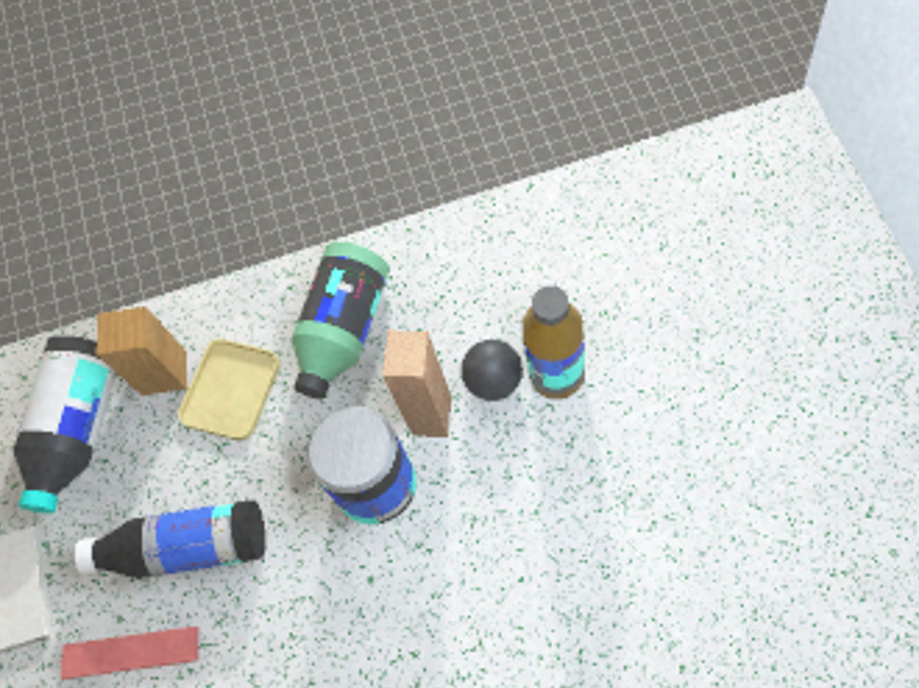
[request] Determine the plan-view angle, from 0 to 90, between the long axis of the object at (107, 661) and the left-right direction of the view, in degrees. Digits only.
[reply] 5
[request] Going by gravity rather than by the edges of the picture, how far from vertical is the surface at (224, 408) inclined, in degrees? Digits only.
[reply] 90
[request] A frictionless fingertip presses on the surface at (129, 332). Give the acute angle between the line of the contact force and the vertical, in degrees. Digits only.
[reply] 1
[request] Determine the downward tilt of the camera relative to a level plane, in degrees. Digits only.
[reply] 65
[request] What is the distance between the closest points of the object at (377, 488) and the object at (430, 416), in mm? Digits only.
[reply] 18
